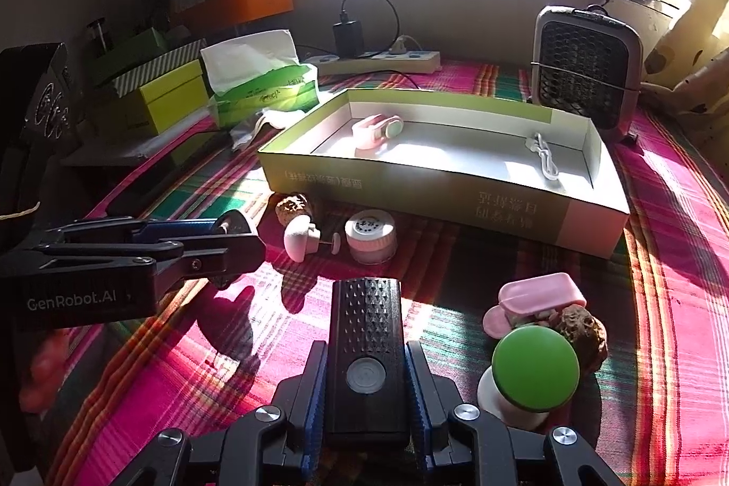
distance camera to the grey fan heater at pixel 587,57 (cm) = 21
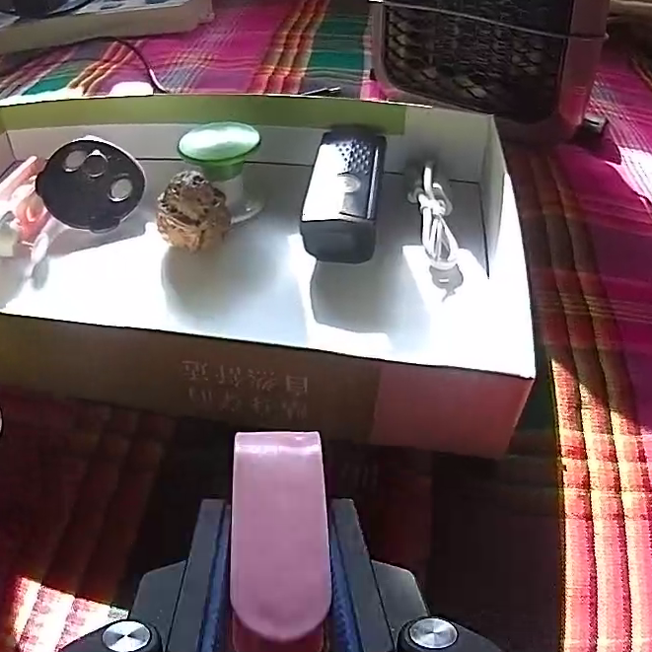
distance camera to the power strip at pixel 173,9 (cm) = 41
